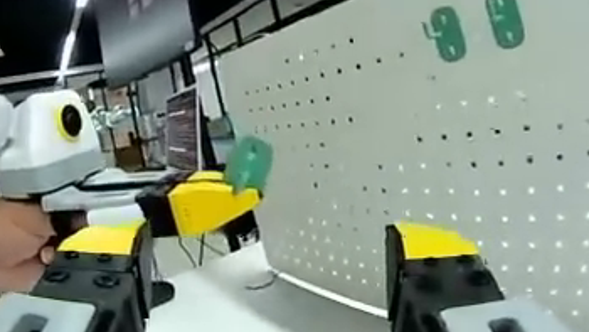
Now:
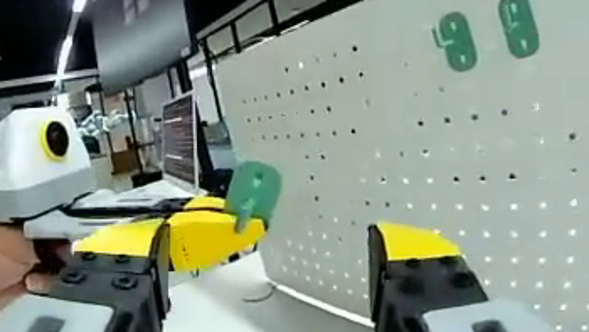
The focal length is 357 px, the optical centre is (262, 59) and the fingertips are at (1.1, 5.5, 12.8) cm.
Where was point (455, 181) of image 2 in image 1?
[447, 166]
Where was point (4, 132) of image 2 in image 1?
[21, 114]
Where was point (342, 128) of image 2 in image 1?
[340, 117]
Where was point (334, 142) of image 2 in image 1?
[332, 130]
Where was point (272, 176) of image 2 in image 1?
[265, 150]
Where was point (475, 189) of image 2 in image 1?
[466, 175]
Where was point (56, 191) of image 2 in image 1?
[69, 169]
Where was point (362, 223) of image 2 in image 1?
[361, 209]
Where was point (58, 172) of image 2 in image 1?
[71, 151]
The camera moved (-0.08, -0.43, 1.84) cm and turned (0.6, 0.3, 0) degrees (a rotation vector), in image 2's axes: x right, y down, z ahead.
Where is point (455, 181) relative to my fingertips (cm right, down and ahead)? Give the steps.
Same point in image 1: (447, 166)
Lens distortion: too large to triangulate
Depth by eye ≈ 25.2 cm
Right of the camera ≈ 15.9 cm
Down from the camera ≈ 10.1 cm
From the fingertips = (right, down, depth) − fingertips = (15.9, 10.1, 25.2) − (1.1, 5.5, 12.8) = (14.8, 4.6, 12.4) cm
Would the fingertips close on that exact spot? no
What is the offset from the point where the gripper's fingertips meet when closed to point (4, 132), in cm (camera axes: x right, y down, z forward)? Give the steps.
Same point in image 1: (21, 114)
Lens distortion: too large to triangulate
Depth by eye ≈ 16.6 cm
Right of the camera ≈ -15.2 cm
Down from the camera ≈ 4.3 cm
From the fingertips = (right, down, depth) − fingertips = (-15.2, 4.3, 16.6) − (1.1, 5.5, 12.8) = (-16.3, -1.2, 3.8) cm
Would the fingertips close on that exact spot? no
